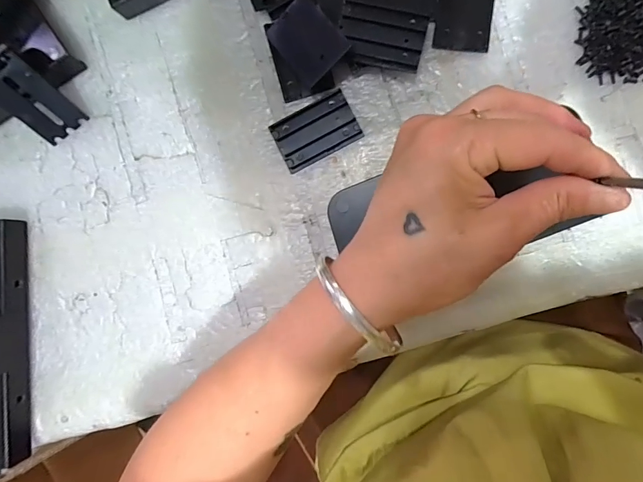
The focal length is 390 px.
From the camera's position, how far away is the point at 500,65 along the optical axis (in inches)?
9.59

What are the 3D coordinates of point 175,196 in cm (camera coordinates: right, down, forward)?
(-10.0, -3.1, 27.7)

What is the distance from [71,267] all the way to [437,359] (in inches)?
11.19

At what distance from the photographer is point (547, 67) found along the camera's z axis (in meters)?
0.238

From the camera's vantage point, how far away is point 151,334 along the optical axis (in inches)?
11.09

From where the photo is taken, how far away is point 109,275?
11.29 inches

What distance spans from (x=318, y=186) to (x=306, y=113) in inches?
1.92

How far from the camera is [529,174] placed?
14.8 cm

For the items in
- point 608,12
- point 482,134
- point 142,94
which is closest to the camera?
point 482,134

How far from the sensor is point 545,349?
0.952 feet

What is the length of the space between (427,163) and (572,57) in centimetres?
17.5

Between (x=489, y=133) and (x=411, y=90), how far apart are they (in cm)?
13.4

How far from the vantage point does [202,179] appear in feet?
0.907

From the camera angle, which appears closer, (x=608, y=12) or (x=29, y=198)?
(x=608, y=12)

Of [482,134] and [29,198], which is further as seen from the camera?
[29,198]

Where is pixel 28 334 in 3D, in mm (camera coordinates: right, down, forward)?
(-208, 66, 296)

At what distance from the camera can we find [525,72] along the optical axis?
0.241m

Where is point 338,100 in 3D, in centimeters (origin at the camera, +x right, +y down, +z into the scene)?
(1.2, -9.3, 25.7)

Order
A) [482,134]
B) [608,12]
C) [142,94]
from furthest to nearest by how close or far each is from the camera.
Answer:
[142,94] → [608,12] → [482,134]

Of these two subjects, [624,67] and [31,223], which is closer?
[624,67]

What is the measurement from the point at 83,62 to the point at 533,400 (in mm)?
375

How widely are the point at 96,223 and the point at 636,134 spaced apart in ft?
1.193

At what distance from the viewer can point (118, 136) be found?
284 mm
